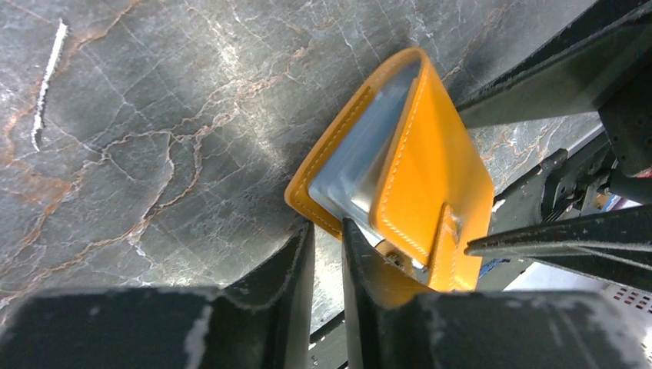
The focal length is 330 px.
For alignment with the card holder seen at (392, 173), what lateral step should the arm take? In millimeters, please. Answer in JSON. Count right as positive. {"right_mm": 22}
